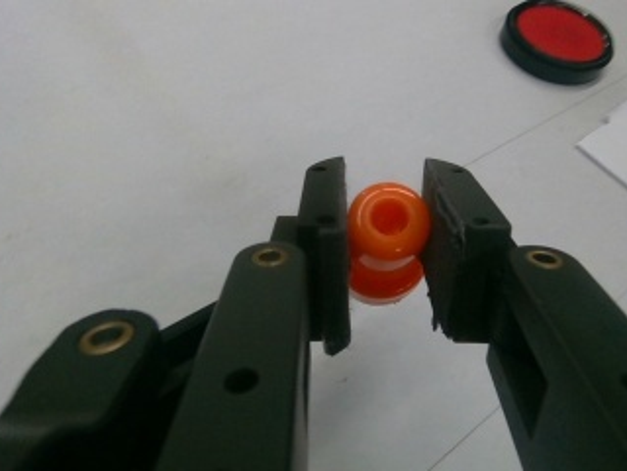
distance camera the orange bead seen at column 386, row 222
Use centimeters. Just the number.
10.6
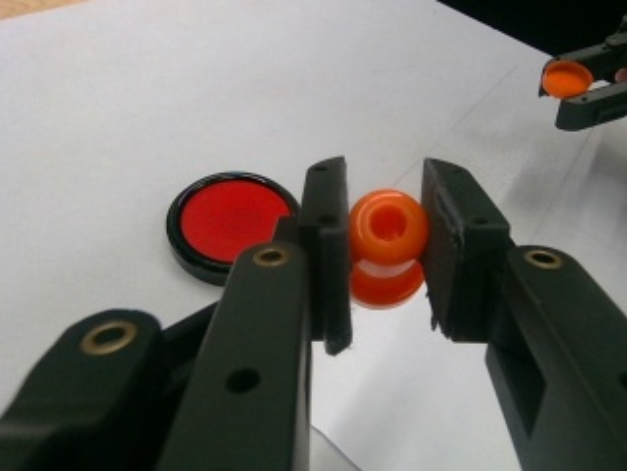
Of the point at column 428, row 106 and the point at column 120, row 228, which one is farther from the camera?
point at column 428, row 106
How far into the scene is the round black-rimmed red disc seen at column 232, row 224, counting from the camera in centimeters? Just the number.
22.2
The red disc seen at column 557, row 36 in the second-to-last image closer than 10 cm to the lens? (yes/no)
No.
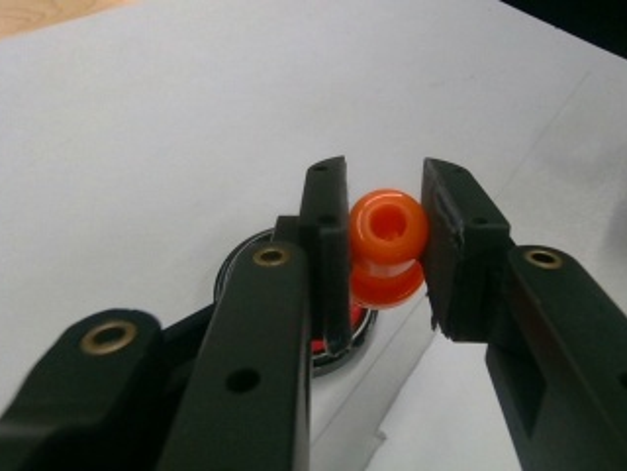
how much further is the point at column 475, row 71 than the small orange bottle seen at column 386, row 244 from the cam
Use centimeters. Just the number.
23.1
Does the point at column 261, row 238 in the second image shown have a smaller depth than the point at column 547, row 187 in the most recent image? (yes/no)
Yes.
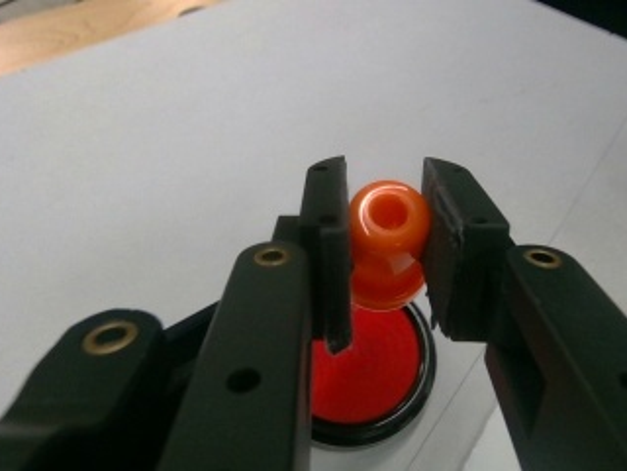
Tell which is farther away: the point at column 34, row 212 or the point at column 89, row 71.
point at column 89, row 71
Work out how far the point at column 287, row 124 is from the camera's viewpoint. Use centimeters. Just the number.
25.1
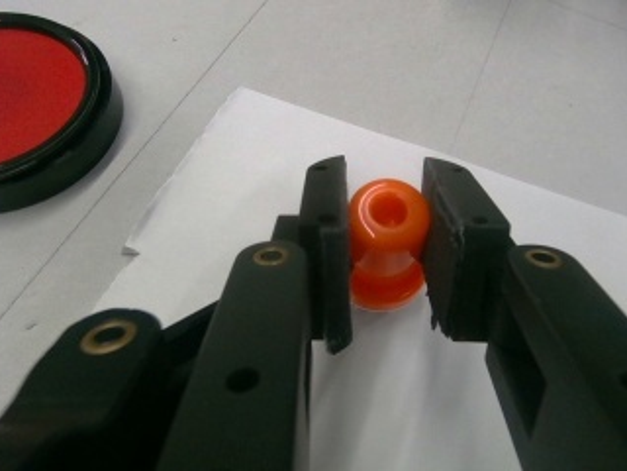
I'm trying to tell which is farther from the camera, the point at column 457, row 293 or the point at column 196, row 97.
point at column 196, row 97
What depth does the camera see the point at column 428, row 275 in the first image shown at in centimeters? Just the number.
10.3
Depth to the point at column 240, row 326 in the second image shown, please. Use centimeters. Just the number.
6.2
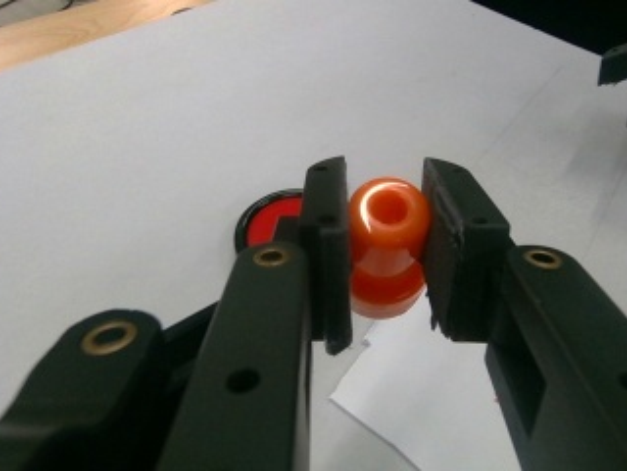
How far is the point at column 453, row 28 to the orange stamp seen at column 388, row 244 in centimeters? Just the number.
41.6
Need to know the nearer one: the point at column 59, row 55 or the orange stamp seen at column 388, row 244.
orange stamp seen at column 388, row 244
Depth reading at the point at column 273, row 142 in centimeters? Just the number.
29.3
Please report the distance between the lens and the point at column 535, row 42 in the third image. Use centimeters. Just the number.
37.5
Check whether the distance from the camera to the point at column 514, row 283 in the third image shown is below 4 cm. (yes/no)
No.
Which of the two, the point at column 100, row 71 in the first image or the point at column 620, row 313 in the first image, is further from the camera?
point at column 100, row 71 in the first image
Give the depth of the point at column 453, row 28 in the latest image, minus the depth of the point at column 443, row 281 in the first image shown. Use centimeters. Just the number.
33.6
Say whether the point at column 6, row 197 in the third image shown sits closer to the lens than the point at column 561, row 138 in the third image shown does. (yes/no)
Yes.
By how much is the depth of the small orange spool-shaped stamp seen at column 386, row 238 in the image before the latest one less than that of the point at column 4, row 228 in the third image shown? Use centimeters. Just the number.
10.2
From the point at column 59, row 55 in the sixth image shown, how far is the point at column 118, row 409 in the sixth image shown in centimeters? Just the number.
35.9
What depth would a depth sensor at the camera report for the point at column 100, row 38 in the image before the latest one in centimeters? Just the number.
16.3
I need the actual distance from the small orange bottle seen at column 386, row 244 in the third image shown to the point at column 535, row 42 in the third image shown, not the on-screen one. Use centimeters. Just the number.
38.1
